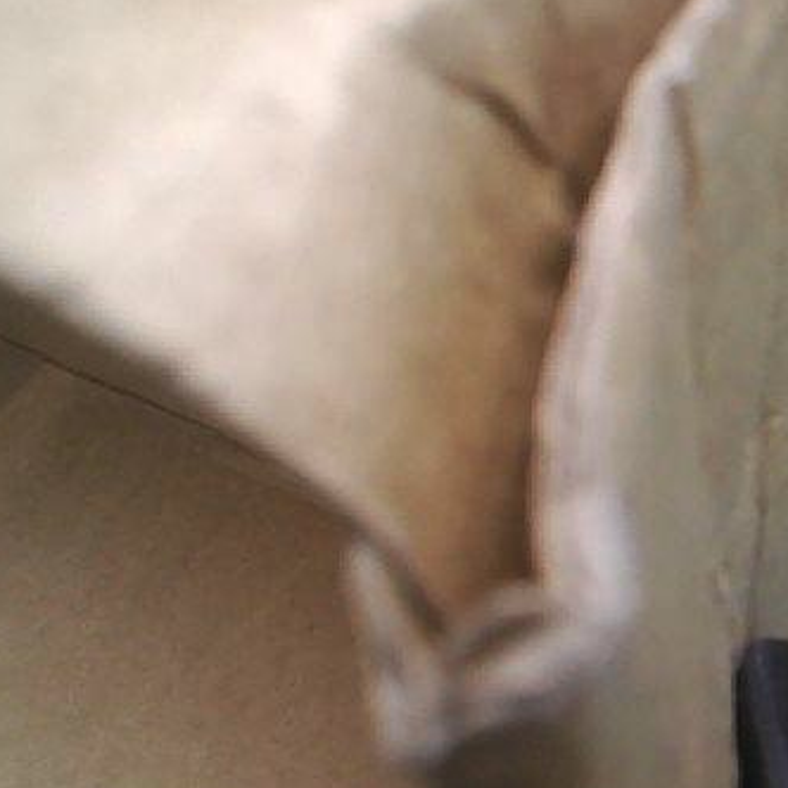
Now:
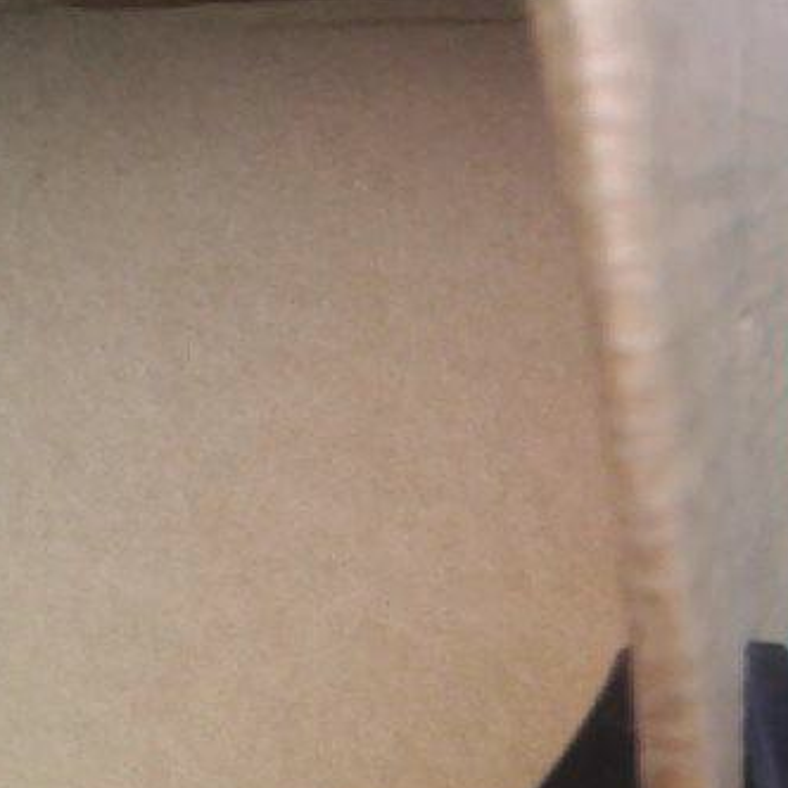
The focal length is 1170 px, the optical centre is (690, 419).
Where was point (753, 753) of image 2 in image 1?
on the gripper
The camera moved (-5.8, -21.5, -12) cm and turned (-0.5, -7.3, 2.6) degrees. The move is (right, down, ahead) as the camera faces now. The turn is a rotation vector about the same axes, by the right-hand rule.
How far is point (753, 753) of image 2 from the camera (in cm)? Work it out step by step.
Same point in image 1: it moves with the camera, so can't triangulate
Depth by eye ≈ 9.5 cm
